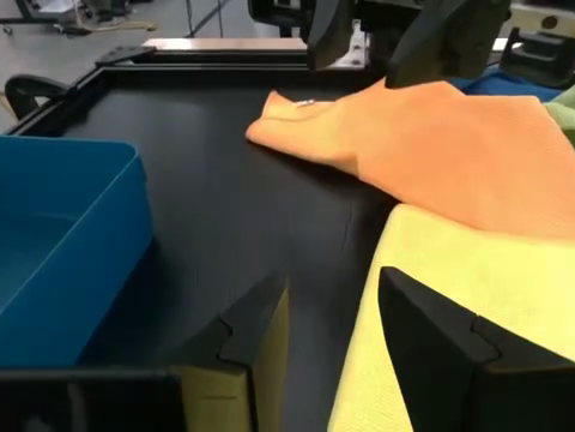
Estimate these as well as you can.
Input: Can you tell if the spot at pixel (494, 18) is closer to the camera than the spot at pixel (418, 97)?
Output: Yes
Input: For the spot at pixel (423, 89) and the spot at pixel (344, 64), whose distance to the camera is larger?
Output: The spot at pixel (344, 64)
Input: Which one is farther, camera-wise: the spot at pixel (364, 115) or the spot at pixel (215, 333)?
Output: The spot at pixel (364, 115)
